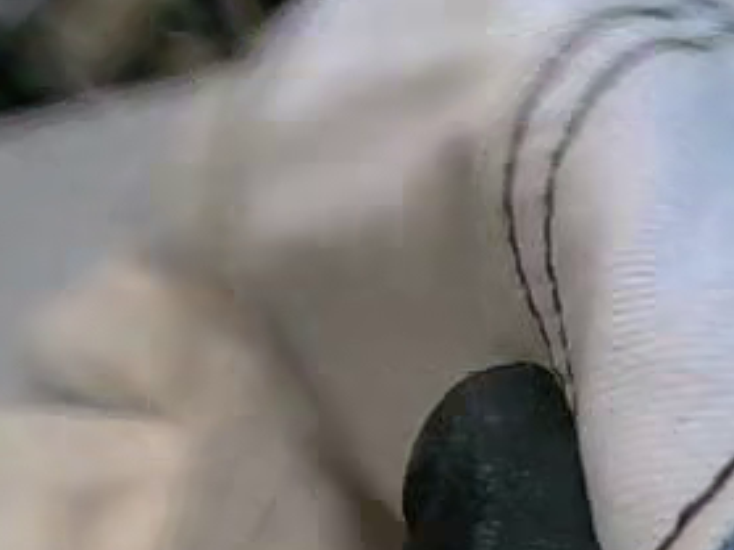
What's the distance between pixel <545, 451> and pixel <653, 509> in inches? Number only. 0.4
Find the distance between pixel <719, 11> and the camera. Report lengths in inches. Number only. 4.4
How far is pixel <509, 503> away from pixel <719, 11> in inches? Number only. 2.7
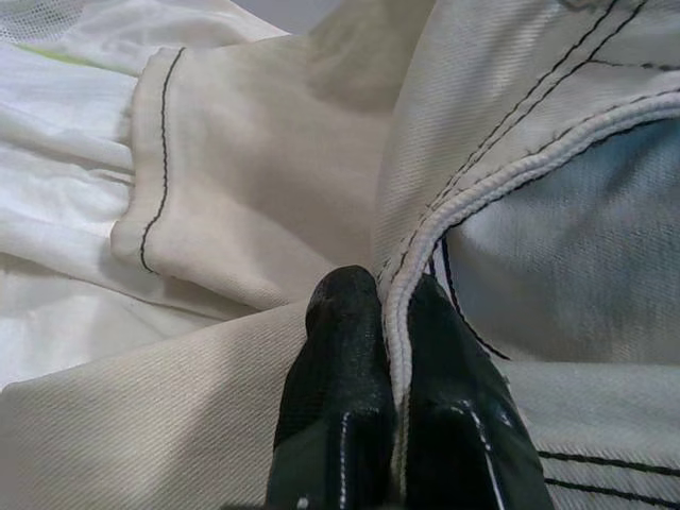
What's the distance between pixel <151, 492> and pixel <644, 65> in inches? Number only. 4.8
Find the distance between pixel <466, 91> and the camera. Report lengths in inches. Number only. 3.6
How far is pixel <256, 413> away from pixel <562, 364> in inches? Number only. 2.4
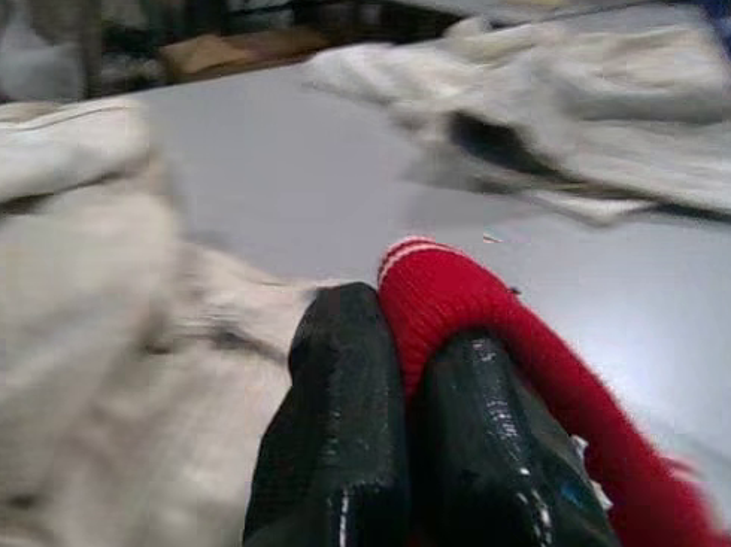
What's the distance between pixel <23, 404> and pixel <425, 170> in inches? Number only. 14.5
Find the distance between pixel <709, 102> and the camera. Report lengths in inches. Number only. 18.0
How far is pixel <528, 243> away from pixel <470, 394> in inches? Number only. 13.6
